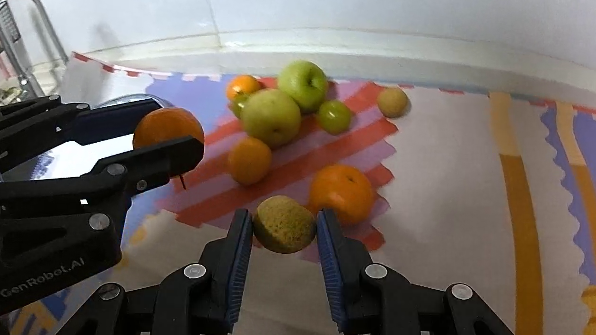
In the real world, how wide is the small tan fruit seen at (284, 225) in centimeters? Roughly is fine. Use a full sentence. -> The physical width of the small tan fruit seen at (284, 225) comes out to 3 centimeters.
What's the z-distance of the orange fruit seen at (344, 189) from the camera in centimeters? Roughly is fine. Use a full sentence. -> In camera coordinates, the orange fruit seen at (344, 189) has a depth of 17 centimeters.
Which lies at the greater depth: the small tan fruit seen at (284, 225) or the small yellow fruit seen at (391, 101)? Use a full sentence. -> Of the small tan fruit seen at (284, 225) and the small yellow fruit seen at (391, 101), the one sitting further away is the small yellow fruit.
